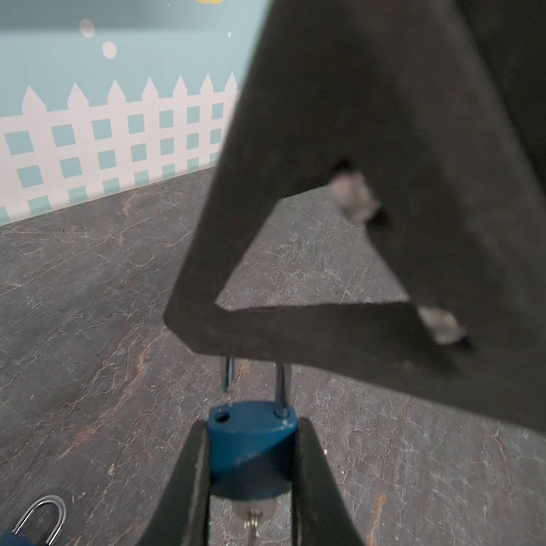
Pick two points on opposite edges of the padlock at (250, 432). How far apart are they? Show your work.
Actual size ≈ 2.4 cm
Opposite edges: (209, 435), (296, 430)
Apparent size = sqrt((296 - 209)^2 + (435 - 430)^2) = 87 px
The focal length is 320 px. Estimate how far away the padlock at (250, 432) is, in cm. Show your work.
Depth = focal length * actual size / apparent size = 320 * 2.4 / 87 = 8.8 cm
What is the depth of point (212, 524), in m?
0.257
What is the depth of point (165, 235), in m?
0.497
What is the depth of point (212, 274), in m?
0.063
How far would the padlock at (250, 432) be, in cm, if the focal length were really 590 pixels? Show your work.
Depth = focal length * actual size / apparent size = 590 * 2.4 / 87 = 16.3 cm
